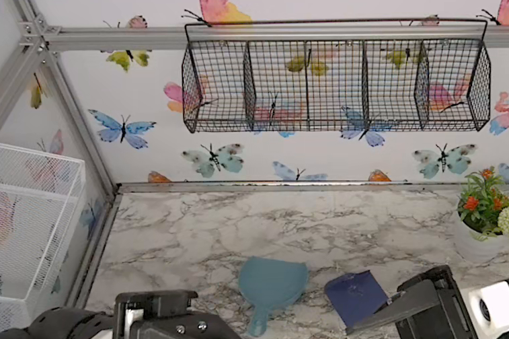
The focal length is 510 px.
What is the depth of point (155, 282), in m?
1.062
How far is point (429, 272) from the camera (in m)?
0.448
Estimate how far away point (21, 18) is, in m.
0.905
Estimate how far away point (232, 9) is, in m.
0.939
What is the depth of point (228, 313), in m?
1.019
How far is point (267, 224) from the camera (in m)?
1.170
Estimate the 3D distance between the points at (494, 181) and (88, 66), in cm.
84.8
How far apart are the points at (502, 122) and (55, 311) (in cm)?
101.3
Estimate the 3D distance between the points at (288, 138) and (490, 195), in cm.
47.2
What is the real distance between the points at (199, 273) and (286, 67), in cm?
46.0
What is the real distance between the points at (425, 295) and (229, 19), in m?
0.748
